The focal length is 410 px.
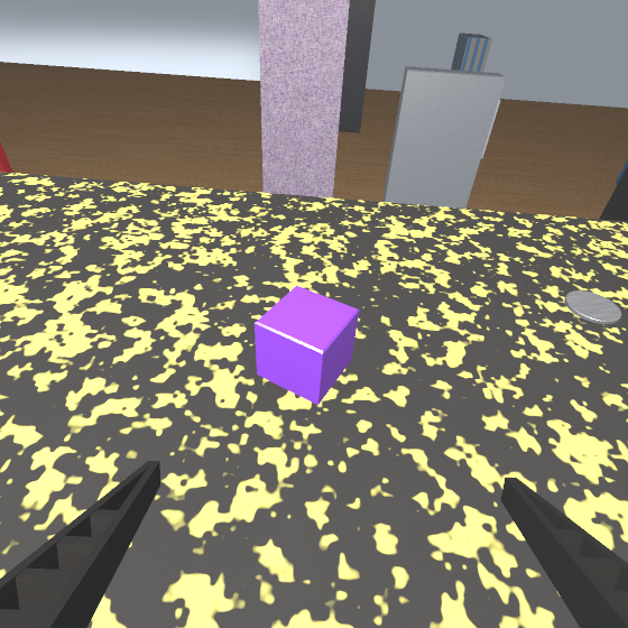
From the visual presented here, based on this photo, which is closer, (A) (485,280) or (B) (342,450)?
(B) (342,450)

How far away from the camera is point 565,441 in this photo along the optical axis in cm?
14.2

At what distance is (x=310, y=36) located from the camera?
1.281m

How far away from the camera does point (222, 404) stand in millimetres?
146

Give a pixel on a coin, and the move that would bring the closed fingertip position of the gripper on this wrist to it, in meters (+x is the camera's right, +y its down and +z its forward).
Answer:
(592, 307), offset (0.131, -0.047, 0.094)

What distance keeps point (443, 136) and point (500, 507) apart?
174.5 cm

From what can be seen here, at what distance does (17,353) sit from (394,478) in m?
0.149

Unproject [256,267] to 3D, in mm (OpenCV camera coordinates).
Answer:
(-30, -25, 216)

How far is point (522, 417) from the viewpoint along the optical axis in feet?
0.489

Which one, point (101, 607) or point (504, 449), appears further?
point (504, 449)

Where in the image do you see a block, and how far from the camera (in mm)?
[305, 342], 134 mm

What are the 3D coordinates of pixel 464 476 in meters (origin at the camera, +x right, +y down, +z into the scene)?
(0.048, 0.051, 0.130)

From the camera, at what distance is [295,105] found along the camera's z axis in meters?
1.409

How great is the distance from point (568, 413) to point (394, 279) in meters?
0.098

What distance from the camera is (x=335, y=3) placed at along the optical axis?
1.226 m

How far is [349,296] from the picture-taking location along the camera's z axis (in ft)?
0.658

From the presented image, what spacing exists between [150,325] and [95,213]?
4.74 inches

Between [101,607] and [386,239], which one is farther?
[386,239]

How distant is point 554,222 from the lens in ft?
0.913
